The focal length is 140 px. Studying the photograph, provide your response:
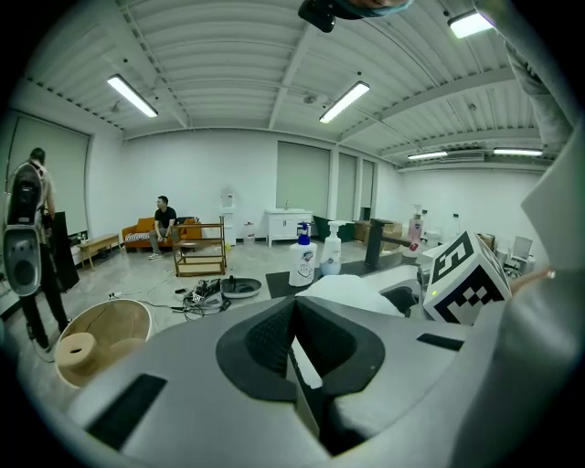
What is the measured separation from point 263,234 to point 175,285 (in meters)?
2.27

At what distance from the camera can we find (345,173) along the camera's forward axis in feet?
13.27

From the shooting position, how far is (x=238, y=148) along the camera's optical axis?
2872 millimetres

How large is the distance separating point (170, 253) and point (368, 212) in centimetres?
591.0

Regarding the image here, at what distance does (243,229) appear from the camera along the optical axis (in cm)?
325.6

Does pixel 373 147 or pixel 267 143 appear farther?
pixel 373 147

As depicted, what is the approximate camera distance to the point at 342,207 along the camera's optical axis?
167.21 inches

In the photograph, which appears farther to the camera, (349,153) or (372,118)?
(349,153)

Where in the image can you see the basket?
(128, 315)

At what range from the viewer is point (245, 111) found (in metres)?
2.26

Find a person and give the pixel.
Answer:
[49, 194]

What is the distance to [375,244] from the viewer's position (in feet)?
1.55

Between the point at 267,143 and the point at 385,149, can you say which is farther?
the point at 385,149

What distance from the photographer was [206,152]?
2.66 meters

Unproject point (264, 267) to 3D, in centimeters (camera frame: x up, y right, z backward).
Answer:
(-56.3, -46.9, -210.3)

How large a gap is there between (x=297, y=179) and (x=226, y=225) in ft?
6.99

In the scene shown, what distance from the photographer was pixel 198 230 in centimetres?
273.4

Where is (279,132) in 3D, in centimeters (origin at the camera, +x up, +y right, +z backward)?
(249.3, -39.2, -308.6)

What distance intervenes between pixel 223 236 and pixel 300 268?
1901mm
